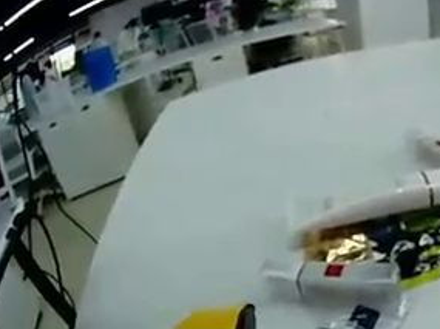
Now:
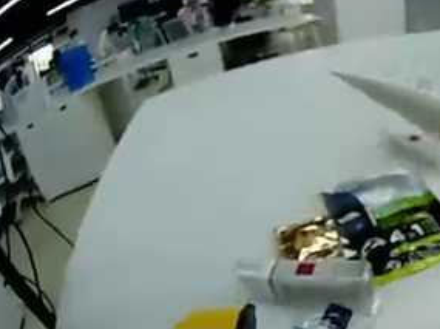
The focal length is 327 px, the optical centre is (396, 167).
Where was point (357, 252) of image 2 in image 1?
[386, 255]
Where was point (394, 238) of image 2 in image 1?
[423, 242]
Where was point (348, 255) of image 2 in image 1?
[377, 258]
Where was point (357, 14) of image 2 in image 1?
[381, 19]
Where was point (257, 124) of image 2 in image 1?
[283, 126]
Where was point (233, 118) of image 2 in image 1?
[259, 120]
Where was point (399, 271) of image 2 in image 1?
[427, 274]
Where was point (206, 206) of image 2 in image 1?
[232, 206]
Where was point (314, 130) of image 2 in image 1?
[341, 133]
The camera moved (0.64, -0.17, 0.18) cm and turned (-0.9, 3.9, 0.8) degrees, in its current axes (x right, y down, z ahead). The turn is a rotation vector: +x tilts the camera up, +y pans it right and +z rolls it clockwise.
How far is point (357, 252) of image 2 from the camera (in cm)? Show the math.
Match in image 1: (386, 255)
Lens distortion: small
With the camera's turn undone = (386, 255) rotated by (0.9, -3.9, -0.8) degrees = (365, 250)
Shift in x = 365 - 357 = 8 px, too small to triangulate
Depth ≈ 30.0 cm
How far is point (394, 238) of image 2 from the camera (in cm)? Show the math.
Match in image 1: (423, 242)
Lens distortion: small
With the camera's turn undone = (423, 242) rotated by (0.9, -3.9, -0.8) degrees = (402, 236)
Shift in x = 402 - 394 = 8 px, too small to triangulate
Depth ≈ 31.3 cm
